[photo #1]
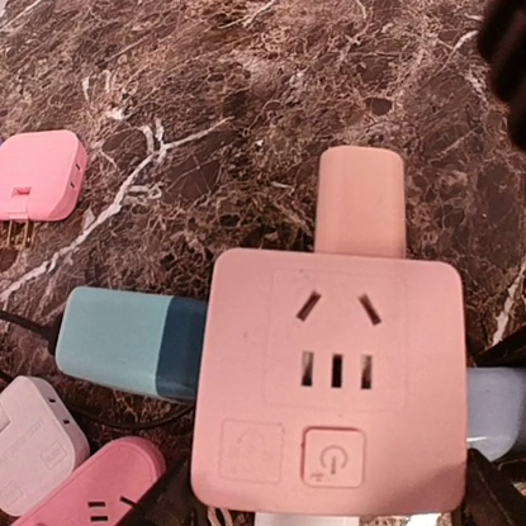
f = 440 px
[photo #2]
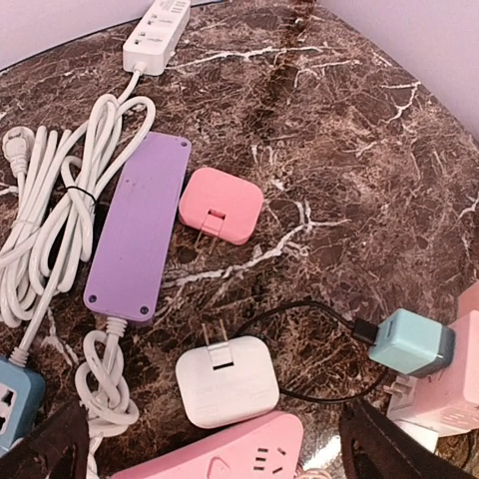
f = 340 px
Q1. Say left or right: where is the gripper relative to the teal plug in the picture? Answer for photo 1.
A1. right

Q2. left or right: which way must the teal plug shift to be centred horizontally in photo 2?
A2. left

